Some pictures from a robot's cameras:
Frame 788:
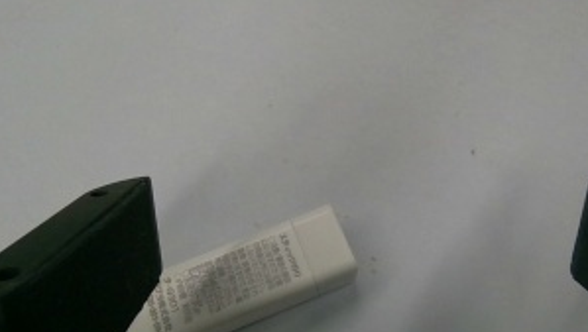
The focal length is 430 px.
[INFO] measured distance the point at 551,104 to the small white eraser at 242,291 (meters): 0.119
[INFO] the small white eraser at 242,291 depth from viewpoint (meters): 0.109
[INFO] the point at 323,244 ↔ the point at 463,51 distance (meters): 0.092
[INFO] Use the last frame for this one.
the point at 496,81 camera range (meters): 0.146
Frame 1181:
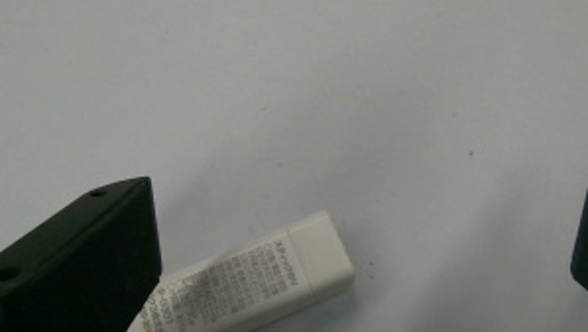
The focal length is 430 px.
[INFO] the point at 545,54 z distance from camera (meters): 0.146
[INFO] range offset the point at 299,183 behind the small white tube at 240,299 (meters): 0.033
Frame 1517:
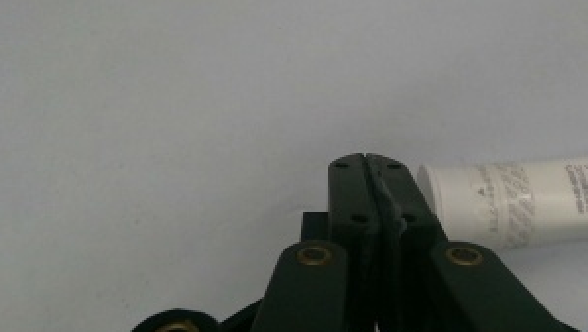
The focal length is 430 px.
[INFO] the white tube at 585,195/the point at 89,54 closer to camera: white tube at 585,195
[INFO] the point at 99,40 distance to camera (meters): 0.182
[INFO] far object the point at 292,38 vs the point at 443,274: point at 292,38
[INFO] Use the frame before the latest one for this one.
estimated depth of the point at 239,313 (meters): 0.105
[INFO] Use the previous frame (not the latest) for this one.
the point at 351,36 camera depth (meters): 0.159
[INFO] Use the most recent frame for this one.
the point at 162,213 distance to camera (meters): 0.148
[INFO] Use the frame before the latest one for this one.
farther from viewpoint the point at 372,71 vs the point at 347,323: point at 372,71
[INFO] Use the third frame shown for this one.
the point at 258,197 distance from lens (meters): 0.143
